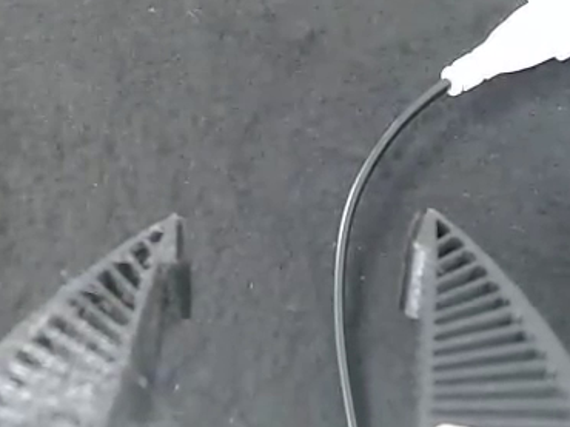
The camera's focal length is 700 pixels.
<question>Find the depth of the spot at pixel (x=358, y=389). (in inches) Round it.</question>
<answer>7 inches</answer>
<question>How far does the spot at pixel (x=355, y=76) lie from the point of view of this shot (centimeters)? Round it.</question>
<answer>21 centimeters</answer>
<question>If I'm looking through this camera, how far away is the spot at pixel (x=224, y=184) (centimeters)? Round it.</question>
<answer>21 centimeters</answer>
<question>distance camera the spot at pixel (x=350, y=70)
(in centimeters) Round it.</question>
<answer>22 centimeters</answer>
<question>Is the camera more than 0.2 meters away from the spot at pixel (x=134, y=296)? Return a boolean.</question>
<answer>false</answer>
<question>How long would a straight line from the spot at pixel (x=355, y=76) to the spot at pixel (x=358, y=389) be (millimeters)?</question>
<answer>92 millimeters</answer>
